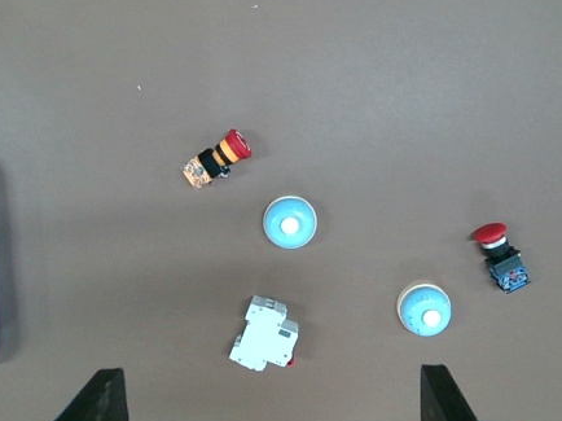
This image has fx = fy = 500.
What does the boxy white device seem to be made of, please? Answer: It seems to be made mostly of hard plastic.
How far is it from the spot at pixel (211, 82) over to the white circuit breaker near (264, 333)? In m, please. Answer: 0.302m
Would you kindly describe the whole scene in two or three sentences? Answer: Five small items are spread out on a plain grey surface, seen from above. There are two round blue objects with white centres, two push-button parts with red caps, and a white boxy device that looks like a circuit breaker. The dark tips of a gripper show at the bottom edge.
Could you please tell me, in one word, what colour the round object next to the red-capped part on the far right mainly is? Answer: Blue
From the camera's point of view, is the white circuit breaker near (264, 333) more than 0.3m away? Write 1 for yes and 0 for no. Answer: 1
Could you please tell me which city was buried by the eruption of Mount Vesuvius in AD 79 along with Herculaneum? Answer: The city was Pompeii.
